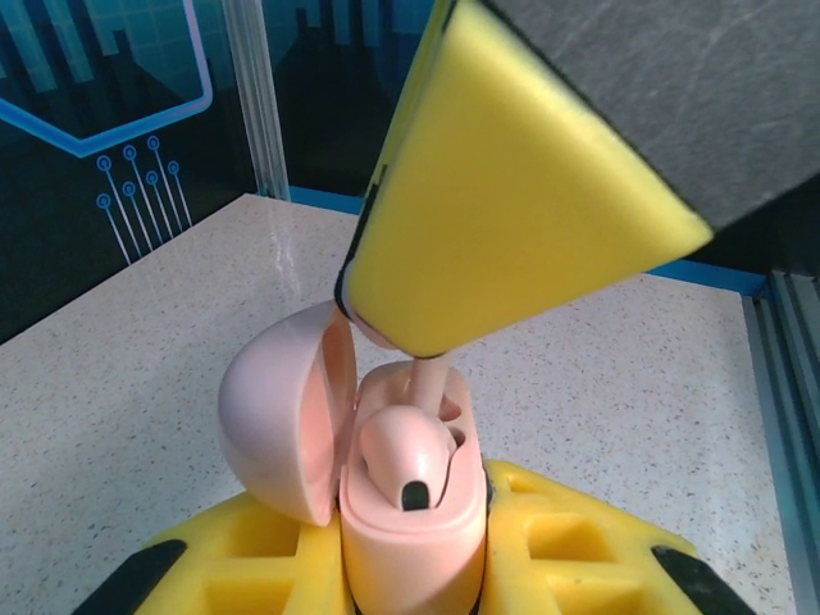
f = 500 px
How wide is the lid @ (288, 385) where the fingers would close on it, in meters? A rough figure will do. About 0.02 m.
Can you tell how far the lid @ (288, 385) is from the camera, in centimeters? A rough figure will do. Estimated at 7 cm.
